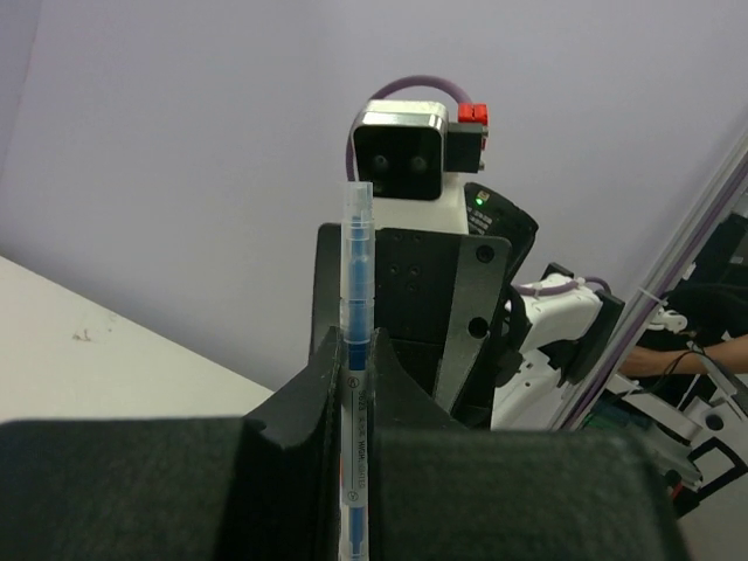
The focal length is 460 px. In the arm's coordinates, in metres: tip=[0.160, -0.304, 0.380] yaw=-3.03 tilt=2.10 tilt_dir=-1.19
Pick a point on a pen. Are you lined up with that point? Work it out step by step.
Pen: at (355, 351)
Spot straight below the gripper: below the picture
Offset right in the picture: about -0.004 m
Offset up in the picture: about -0.017 m (measured in the arm's xy plane; from this camera angle, the point appears above the landing spot)
Picture right, in the arm's axes = (cos(yaw), sin(yaw)) = (cos(-3.03), sin(-3.03)) = (-0.994, -0.111)
Picture up, in the arm's axes = (-sin(yaw), cos(yaw)) = (0.111, -0.994)
Move = offset right * picture right + offset up * picture up = -0.004 * (-0.994, -0.111) + (-0.017) * (0.111, -0.994) = (0.002, 0.017) m
Target = tip + move = (0.160, -0.304) + (0.002, 0.017) = (0.162, -0.287) m
Length of the move = sqrt(0.002^2 + 0.017^2) = 0.017 m
Lined up (within 0.02 m)? 0.017 < 0.02, so yes
